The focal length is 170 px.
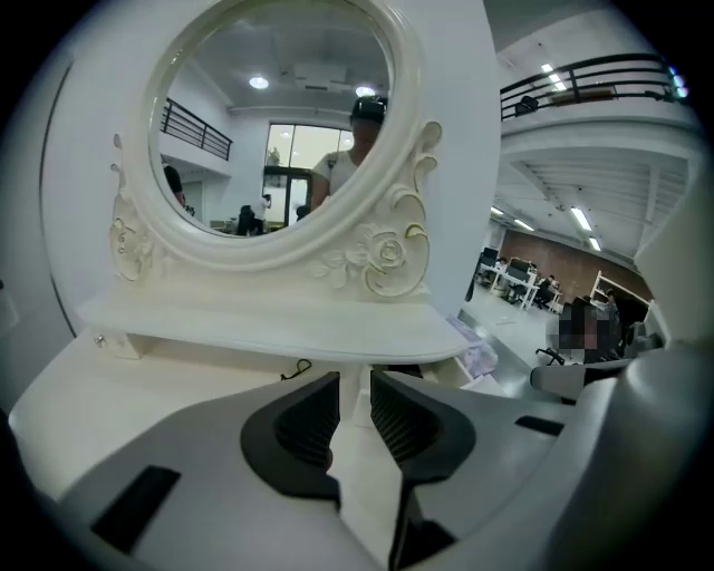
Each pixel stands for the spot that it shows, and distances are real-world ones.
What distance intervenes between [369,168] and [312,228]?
11.6 centimetres

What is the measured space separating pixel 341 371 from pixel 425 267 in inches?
9.16

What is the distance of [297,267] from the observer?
10.11 inches

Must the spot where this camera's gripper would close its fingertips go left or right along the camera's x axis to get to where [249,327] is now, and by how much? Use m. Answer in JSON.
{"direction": "left", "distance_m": 0.147}

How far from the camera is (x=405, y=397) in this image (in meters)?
0.068

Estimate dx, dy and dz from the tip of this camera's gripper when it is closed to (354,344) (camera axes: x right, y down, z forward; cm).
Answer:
(-1.1, 1.7, 9.2)

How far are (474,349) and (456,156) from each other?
1.240 feet

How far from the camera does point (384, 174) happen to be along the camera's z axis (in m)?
0.213

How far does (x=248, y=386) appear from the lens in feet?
0.666

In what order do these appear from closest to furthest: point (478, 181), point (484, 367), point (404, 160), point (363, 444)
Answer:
1. point (363, 444)
2. point (404, 160)
3. point (484, 367)
4. point (478, 181)

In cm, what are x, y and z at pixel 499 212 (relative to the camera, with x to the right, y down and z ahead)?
(375.0, -197.5, 343.7)

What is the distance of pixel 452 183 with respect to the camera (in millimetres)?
283

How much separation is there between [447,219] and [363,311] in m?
0.257

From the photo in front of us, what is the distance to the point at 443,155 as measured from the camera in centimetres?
25.8

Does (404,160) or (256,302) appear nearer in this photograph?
(404,160)

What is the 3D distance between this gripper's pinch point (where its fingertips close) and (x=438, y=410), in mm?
63

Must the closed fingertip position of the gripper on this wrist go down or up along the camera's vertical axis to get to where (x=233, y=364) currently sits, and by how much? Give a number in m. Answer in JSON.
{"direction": "down", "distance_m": 0.075}

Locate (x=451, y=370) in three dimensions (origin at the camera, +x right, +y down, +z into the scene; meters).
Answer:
(0.145, 0.128, 0.223)

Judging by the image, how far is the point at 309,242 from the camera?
235mm

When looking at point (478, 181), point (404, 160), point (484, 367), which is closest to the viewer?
point (404, 160)

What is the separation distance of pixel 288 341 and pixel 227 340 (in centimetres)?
7.6

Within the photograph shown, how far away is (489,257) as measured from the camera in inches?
153.79

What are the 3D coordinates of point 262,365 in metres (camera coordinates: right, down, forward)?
(-0.155, 0.129, 0.244)

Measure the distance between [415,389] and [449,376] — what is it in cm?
20.9

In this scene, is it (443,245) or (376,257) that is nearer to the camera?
(376,257)

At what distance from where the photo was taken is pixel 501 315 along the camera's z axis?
9.283 ft

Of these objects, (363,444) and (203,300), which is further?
(203,300)
